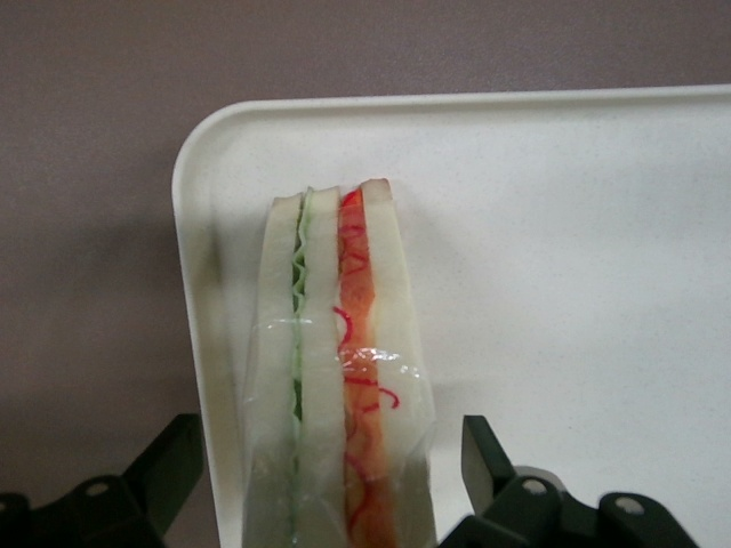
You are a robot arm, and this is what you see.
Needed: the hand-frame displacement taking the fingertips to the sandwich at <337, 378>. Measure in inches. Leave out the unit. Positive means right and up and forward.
(+0.1, +1.2, -1.2)
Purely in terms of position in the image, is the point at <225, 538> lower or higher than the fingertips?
lower
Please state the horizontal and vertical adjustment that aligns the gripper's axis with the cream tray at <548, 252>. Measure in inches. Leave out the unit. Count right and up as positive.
(+3.5, +2.3)
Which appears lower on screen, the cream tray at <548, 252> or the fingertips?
the fingertips
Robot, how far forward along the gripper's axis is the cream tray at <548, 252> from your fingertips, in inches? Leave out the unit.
1.2
